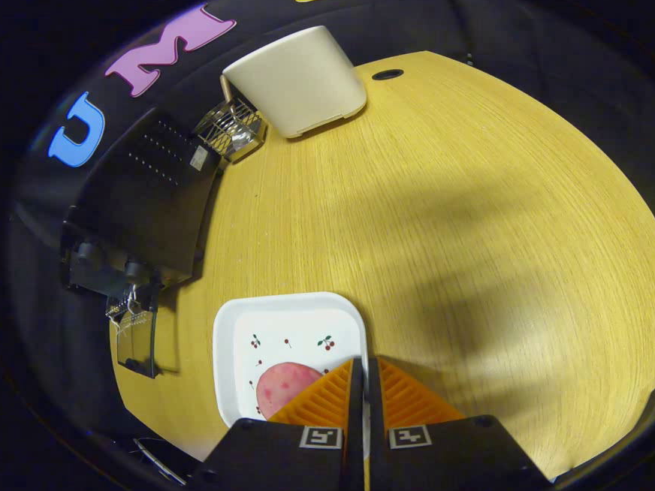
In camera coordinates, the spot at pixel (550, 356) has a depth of 3.5 in.
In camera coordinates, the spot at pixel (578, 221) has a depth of 4.2 in.
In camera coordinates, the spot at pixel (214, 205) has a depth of 13.7 in.
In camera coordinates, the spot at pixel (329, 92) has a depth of 9.2 in.
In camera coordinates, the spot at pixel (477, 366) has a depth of 4.4 in.
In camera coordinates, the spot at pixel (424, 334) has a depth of 5.4 in.
